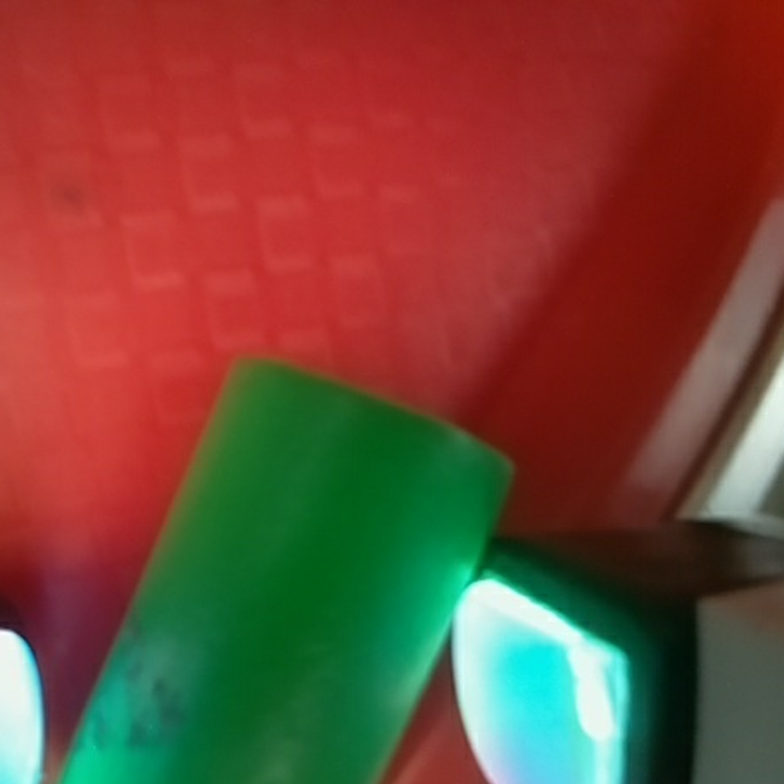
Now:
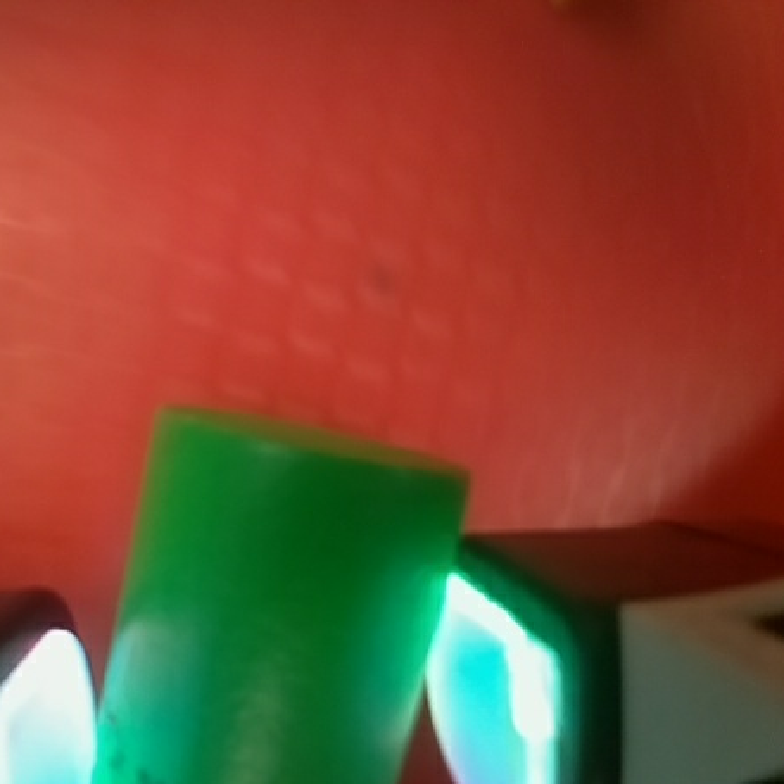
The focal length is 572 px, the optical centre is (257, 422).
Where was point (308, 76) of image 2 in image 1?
out of view
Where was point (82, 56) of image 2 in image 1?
out of view
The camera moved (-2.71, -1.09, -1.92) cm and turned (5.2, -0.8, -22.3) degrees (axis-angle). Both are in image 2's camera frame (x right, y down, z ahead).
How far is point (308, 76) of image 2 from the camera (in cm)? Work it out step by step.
Match in image 1: out of view, so can't triangulate
Depth: about 8.4 cm
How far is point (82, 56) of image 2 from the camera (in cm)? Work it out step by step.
Match in image 1: out of view, so can't triangulate
Depth: about 8.0 cm
